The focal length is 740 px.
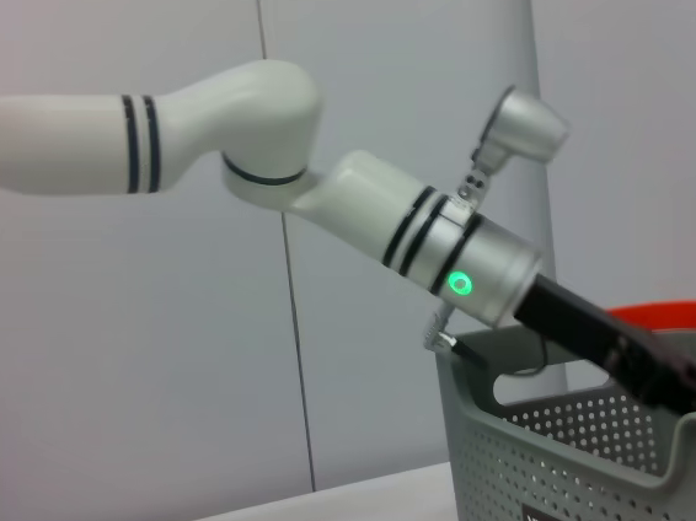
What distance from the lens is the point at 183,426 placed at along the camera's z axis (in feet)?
2.716

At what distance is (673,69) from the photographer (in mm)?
712

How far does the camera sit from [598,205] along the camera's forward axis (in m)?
0.848

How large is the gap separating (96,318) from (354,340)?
0.964ft

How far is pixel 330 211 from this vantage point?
0.492 m

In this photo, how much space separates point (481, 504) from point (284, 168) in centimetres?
25.9

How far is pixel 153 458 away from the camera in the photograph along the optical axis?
817mm

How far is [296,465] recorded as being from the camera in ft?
2.853

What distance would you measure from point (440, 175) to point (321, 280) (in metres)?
0.199

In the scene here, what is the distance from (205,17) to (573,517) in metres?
0.647

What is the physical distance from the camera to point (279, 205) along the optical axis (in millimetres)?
512

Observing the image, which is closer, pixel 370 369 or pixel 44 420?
pixel 44 420

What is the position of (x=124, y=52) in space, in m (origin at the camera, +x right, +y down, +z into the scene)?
(-0.237, -0.222, 0.797)

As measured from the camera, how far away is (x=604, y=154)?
32.45 inches

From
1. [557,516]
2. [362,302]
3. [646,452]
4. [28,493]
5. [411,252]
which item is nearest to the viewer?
[557,516]

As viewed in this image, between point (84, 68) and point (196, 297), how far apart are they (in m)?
0.270

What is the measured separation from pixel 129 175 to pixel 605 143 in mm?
560

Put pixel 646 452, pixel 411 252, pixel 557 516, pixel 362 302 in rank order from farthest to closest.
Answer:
1. pixel 362 302
2. pixel 646 452
3. pixel 411 252
4. pixel 557 516

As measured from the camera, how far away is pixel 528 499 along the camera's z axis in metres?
0.433

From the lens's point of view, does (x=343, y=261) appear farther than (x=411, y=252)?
Yes

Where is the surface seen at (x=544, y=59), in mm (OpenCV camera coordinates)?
(236, -243, 906)

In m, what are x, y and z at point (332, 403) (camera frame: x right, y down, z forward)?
(-0.018, 0.170, 0.884)

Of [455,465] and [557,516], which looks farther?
[455,465]
